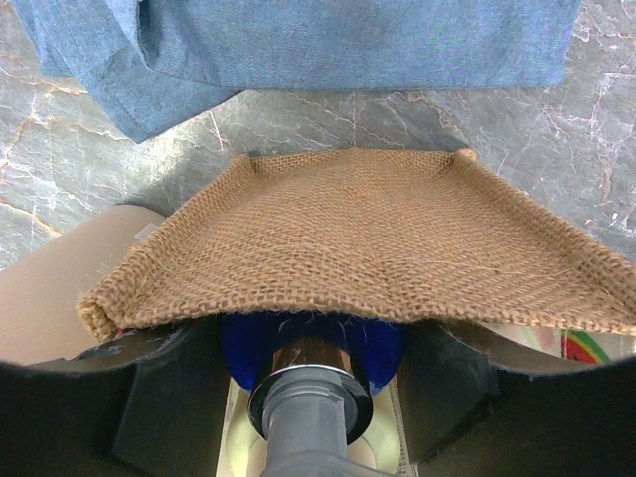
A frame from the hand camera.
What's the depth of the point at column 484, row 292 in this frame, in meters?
0.094 meters

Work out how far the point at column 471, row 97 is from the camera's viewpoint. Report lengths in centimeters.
21.2 centimeters

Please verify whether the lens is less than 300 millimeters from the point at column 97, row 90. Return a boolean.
True

